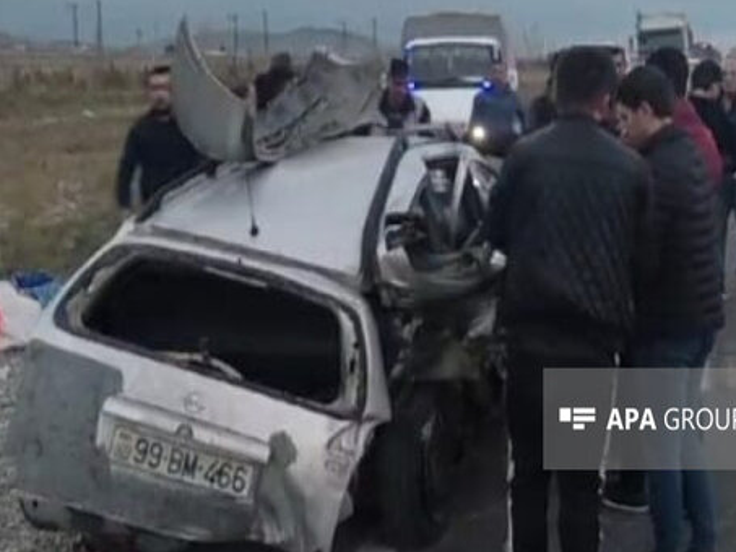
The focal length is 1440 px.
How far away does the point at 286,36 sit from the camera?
8008mm

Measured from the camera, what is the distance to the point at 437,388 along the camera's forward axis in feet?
19.6

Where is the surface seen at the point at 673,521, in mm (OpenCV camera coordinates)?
(1114, 898, 5245)

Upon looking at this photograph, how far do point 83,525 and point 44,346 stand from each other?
678 millimetres

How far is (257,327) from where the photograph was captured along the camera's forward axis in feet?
19.9

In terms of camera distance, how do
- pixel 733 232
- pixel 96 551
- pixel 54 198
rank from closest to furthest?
pixel 96 551
pixel 733 232
pixel 54 198

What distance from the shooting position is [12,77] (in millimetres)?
48372

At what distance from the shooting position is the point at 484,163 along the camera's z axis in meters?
8.00

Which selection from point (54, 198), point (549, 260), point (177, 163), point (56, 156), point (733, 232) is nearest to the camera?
point (549, 260)

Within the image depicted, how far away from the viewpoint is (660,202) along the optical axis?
499 centimetres

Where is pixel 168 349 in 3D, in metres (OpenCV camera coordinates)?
(-0.82, 0.30, 5.97)

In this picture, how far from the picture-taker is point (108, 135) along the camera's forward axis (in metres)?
31.8

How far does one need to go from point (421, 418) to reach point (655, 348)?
1.02 m

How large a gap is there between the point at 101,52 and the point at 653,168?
227ft

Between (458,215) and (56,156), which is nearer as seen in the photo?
(458,215)

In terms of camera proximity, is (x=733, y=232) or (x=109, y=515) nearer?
(x=109, y=515)

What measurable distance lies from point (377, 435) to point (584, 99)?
64.6 inches

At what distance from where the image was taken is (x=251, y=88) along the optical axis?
7.86 meters

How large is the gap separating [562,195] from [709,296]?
811mm

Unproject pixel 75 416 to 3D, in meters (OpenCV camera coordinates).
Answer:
(-1.06, 0.51, 5.30)

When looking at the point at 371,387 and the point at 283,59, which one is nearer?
the point at 371,387

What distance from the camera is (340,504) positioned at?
5.15m

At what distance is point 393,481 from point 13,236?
10.6m
